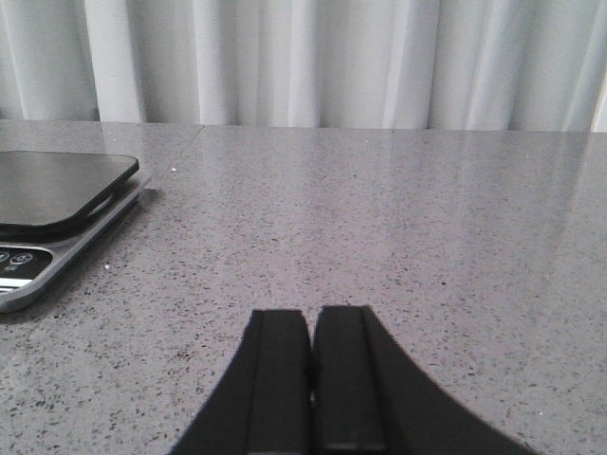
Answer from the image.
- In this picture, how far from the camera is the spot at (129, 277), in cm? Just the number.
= 30.7
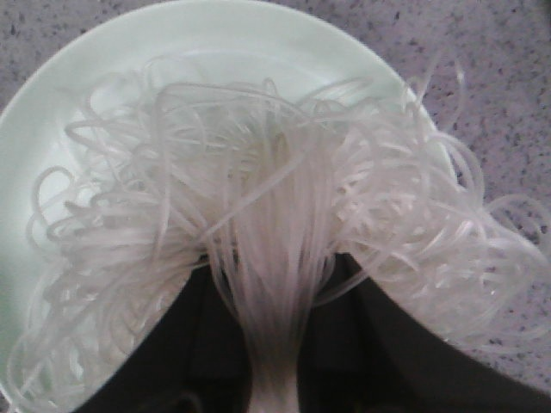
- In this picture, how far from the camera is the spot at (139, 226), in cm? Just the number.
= 14.0
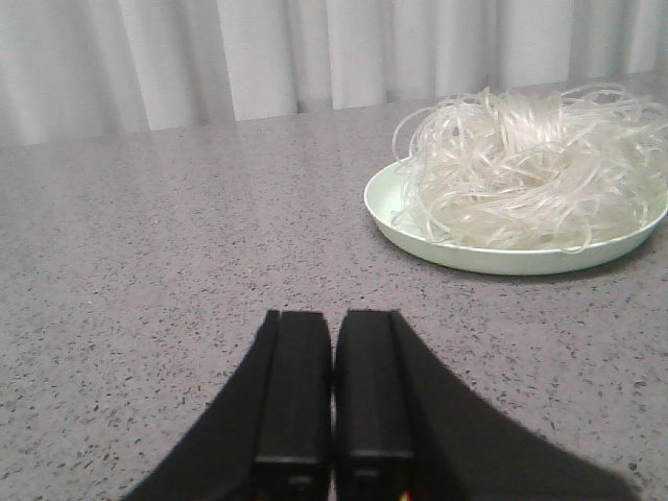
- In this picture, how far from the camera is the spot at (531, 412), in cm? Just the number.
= 19.1
